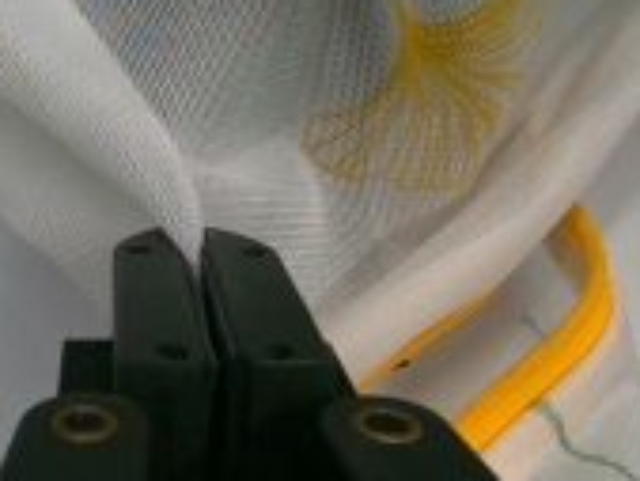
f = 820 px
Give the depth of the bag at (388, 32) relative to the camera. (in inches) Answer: 4.8
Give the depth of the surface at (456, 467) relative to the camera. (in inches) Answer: 2.7
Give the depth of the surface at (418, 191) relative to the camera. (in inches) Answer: 5.2
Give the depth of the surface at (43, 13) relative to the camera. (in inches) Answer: 3.9
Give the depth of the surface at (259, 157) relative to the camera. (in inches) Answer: 4.9
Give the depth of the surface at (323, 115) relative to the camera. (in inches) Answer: 5.0
